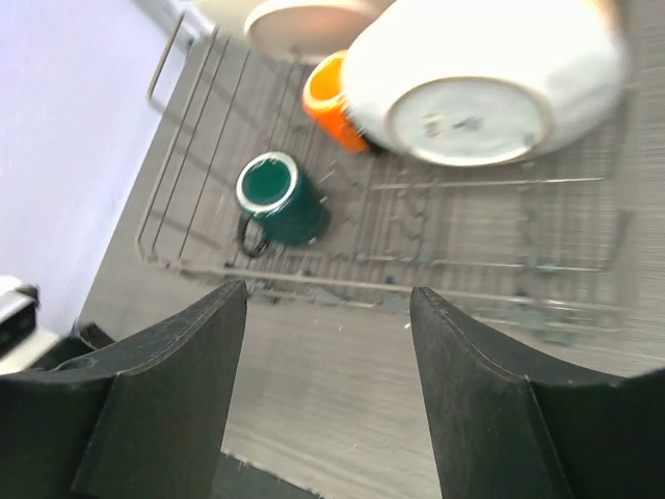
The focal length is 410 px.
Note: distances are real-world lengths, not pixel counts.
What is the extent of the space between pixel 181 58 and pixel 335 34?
0.584 meters

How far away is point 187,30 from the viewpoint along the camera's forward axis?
888mm

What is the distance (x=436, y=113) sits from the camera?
0.324 metres

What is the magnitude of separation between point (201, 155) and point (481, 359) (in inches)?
27.34

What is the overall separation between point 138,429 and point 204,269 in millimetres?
540

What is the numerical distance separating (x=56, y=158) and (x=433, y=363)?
2.673 feet

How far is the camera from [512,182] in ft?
1.421

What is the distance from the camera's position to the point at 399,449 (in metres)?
0.398

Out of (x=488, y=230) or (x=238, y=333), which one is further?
(x=488, y=230)

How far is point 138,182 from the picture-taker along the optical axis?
75.6cm

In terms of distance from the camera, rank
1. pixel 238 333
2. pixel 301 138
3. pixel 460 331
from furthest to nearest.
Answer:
pixel 301 138 → pixel 238 333 → pixel 460 331

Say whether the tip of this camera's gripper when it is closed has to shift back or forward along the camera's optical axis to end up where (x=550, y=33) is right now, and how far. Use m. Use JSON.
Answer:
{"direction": "forward", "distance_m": 0.099}

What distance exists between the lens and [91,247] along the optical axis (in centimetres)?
78.3

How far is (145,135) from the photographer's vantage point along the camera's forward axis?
2.806ft

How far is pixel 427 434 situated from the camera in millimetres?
392

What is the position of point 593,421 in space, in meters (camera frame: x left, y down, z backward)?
(-0.031, 0.021, -0.049)

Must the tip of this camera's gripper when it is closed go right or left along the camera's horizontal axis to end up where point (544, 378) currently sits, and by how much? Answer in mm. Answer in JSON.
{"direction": "right", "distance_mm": 38}

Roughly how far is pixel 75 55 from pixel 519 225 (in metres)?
0.789

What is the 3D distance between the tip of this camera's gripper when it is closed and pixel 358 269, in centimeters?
34.0

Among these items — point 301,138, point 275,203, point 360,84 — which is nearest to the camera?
point 360,84

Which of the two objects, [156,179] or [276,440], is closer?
[276,440]

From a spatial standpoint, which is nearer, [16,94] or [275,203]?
[275,203]

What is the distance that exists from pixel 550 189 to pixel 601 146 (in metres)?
0.067

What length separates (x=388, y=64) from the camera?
29.6 centimetres

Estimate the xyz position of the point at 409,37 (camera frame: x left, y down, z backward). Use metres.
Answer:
(-0.052, -0.143, -0.275)

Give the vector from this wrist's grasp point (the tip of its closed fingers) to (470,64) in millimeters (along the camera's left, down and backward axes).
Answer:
(-94, -141, -121)

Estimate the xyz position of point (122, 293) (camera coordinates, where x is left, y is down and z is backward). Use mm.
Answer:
(348, 73, -665)
